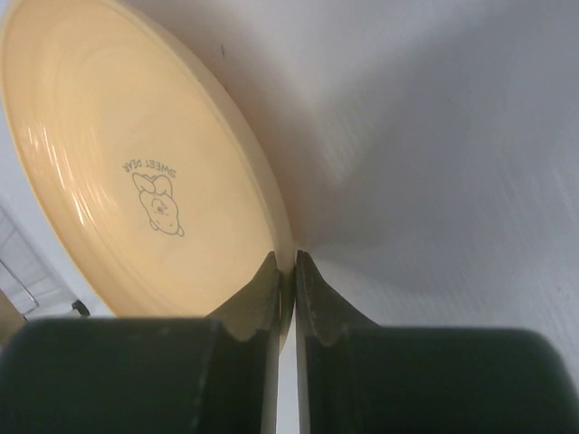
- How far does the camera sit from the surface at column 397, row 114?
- 10.3 centimeters
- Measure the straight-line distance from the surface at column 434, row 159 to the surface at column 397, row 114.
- 1.7 centimeters
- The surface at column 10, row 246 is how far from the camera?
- 43.7 centimeters
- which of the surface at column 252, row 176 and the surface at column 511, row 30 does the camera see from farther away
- the surface at column 252, row 176
